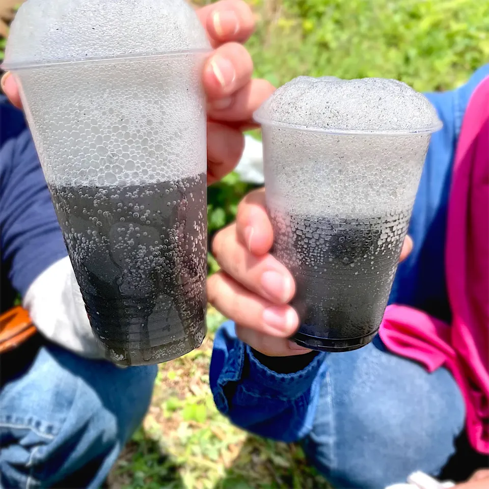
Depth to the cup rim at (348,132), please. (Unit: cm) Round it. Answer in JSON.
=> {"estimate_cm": 26}
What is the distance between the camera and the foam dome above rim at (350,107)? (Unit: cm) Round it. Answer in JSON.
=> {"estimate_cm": 26}
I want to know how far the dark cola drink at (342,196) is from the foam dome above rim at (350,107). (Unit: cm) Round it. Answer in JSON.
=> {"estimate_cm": 4}
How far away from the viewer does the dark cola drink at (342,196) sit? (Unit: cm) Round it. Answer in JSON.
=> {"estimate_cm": 27}
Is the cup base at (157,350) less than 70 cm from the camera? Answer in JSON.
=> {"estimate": true}
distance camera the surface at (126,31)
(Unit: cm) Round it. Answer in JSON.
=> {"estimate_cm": 26}
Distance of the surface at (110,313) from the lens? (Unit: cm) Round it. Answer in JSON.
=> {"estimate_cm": 29}
